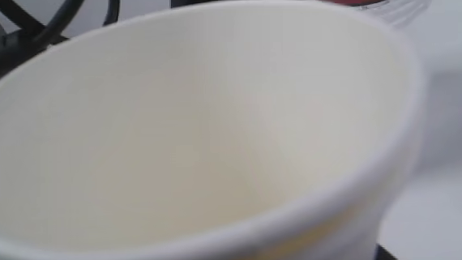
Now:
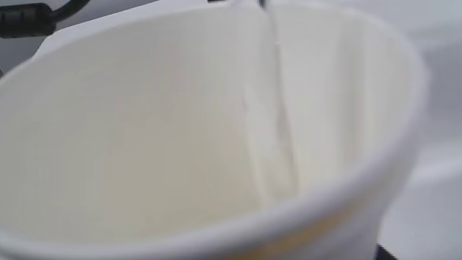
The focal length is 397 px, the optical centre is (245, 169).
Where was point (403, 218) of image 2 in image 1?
[450, 204]
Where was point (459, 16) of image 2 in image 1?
out of view
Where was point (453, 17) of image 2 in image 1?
out of view
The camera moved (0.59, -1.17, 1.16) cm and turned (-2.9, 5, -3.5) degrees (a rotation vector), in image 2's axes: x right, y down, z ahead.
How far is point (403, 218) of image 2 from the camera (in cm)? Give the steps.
Match in image 1: (450, 204)
Lens distortion: small
Corrected for the turn = (450, 204) rotated by (2.9, -5, 3.5) degrees = (405, 194)
Disparity in y = 194 - 218 = -24 px
Pixels from centre = 194 - 169 = 25 px
Depth = (focal length × move down - pixels from centre × move ahead) / disparity = (397 × (-1.17) - 25 × 1.16) / (-24) = (-464.49 - 29) / (-24) = -493.49 / (-24) = 20.6 cm
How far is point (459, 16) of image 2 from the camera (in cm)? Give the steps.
Match in image 1: out of view, so can't triangulate
Depth by eye ≈ 36.5 cm
